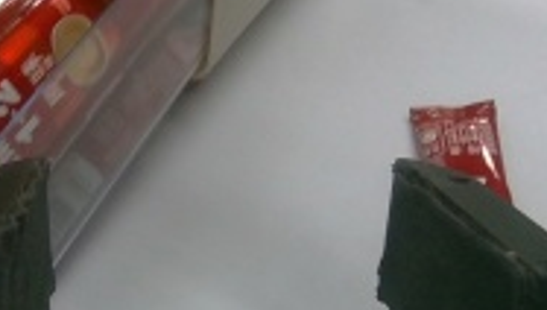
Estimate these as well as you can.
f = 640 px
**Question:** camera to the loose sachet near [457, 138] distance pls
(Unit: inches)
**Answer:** 8.4 inches

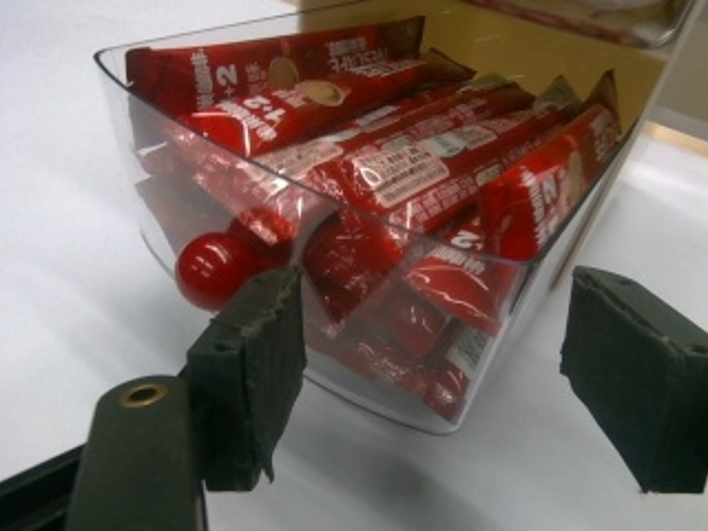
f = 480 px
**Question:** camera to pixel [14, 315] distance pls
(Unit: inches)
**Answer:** 6.6 inches

